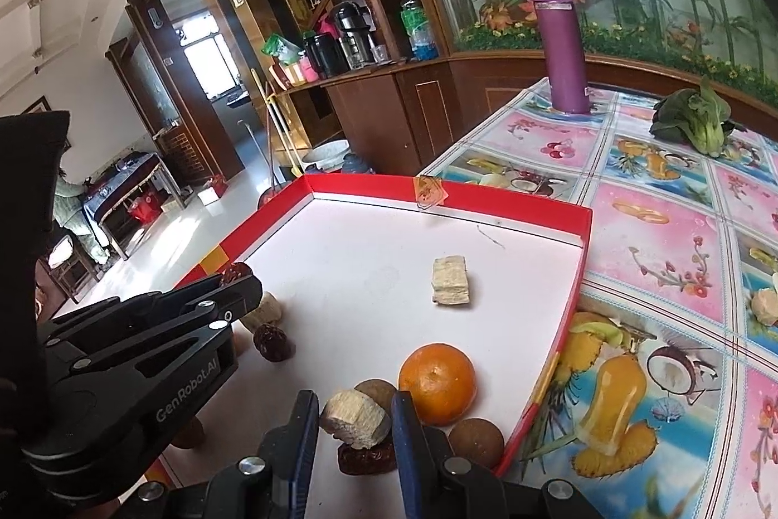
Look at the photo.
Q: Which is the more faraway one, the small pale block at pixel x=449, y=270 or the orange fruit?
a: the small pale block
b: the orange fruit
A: a
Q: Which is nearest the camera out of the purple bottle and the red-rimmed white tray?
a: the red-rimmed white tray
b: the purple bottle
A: a
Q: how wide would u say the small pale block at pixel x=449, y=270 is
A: 0.7 inches
